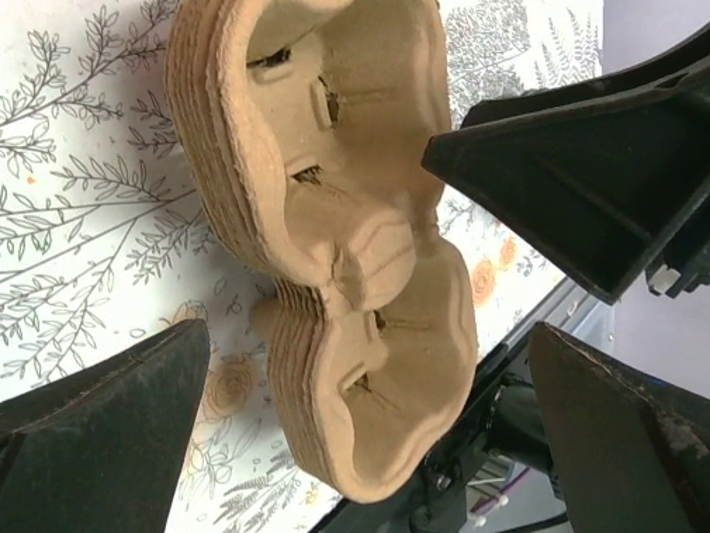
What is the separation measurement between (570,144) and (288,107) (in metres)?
0.107

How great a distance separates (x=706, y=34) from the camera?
19.3cm

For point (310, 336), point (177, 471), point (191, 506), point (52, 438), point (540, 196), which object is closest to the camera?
point (52, 438)

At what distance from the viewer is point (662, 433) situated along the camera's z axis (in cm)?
8.1

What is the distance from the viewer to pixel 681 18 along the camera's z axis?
480mm

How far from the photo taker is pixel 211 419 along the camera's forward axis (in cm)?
24.8

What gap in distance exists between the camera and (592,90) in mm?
214

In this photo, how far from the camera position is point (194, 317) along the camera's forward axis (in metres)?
0.232

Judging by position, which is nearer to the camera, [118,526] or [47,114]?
[118,526]

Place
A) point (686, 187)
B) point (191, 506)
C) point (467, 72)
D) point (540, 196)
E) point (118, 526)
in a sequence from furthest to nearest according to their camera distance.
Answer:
1. point (467, 72)
2. point (191, 506)
3. point (540, 196)
4. point (686, 187)
5. point (118, 526)

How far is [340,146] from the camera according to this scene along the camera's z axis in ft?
0.769

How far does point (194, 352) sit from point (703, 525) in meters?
0.112

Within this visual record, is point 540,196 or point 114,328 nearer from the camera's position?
point 540,196

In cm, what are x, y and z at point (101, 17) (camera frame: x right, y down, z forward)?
(-8.4, -8.3, 18.5)

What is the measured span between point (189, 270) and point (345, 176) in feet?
0.244

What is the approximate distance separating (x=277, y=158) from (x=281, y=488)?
19.4 centimetres

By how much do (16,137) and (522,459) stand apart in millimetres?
390

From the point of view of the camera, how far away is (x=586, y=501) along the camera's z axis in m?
0.109

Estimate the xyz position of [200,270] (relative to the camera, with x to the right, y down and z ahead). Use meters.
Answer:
(-0.064, 0.002, 0.230)

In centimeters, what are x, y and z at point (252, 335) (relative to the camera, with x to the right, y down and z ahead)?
(-4.7, 3.2, 25.6)

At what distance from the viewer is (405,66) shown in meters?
0.211

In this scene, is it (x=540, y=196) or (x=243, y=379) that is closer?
(x=540, y=196)

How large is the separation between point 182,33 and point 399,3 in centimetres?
8.3
